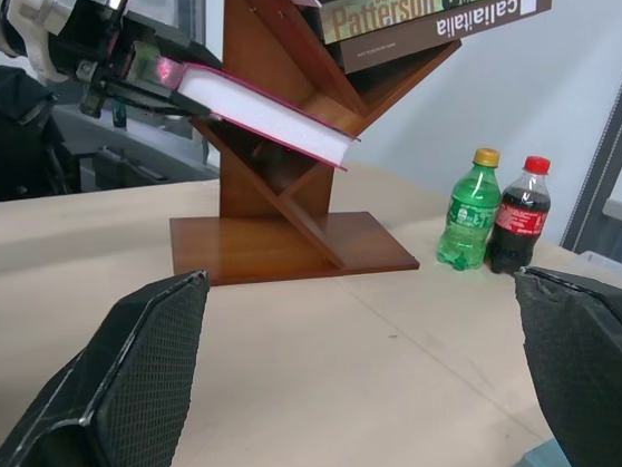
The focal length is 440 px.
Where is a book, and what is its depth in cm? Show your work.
Location: (376, 48)
Edge pixels: (440, 12), (449, 41)
Span in the image = sqrt((449 - 440)^2 + (41 - 12)^2) = 30 px
Actual span ≈ 2.8 cm
Distance from the camera = focal length * actual span / span in the image = 440 * 2.8 / 30 = 41.1 cm
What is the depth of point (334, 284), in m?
0.514
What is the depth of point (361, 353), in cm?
41.1
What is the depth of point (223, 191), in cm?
61.2
